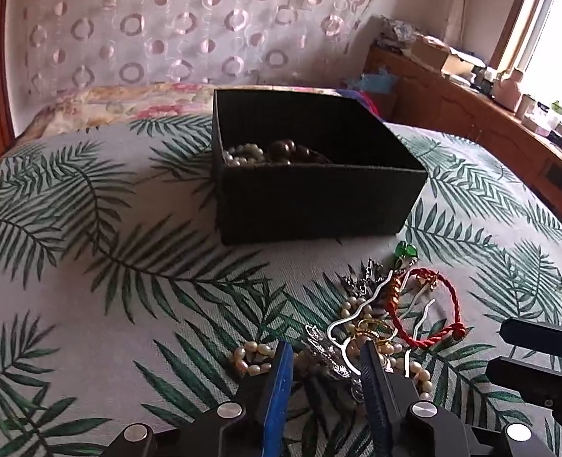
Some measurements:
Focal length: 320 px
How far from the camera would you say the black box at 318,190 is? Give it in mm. Roughly 173 mm from the viewpoint.
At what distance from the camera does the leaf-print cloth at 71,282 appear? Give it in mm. It's roughly 153 mm from the lens.
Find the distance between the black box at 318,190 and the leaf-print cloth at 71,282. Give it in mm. Roughly 153 mm in a straight line.
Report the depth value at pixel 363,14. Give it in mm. Approximately 1740 mm.
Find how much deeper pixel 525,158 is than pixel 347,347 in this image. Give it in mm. By about 886 mm.
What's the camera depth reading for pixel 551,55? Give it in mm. That's 1127 mm.
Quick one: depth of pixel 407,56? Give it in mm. Close to 1674 mm.
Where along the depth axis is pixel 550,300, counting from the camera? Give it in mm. 193 mm.
